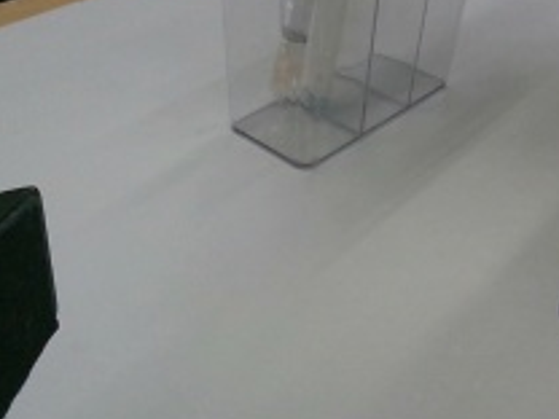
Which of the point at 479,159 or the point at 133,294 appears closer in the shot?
the point at 133,294

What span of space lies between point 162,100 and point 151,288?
0.496 feet

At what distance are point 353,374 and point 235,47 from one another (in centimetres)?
16.8

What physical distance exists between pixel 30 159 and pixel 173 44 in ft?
0.485

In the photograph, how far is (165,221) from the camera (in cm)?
26.6

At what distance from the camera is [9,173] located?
0.294 m

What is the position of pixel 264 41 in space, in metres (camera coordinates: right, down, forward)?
(-0.007, -0.076, 0.269)

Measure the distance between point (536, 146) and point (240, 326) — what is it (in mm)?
192

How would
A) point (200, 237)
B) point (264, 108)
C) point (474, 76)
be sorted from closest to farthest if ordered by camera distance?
point (200, 237), point (264, 108), point (474, 76)

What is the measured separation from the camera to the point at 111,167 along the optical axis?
29.8 cm

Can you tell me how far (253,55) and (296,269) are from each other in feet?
0.349

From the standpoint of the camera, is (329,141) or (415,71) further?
(415,71)

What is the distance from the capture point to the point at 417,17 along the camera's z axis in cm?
29.8

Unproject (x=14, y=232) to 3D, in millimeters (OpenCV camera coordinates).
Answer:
(-35, 3, 76)

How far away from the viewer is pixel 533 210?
27.0 centimetres

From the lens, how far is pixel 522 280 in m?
0.237

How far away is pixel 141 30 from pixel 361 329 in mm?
299

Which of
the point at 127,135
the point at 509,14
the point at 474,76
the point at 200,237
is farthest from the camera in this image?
the point at 509,14

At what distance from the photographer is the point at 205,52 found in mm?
398

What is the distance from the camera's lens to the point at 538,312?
0.735 ft

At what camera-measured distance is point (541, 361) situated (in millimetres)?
207

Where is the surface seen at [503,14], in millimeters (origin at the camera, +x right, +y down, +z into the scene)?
(165, -143, 442)

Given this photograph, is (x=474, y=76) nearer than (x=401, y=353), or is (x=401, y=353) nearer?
(x=401, y=353)
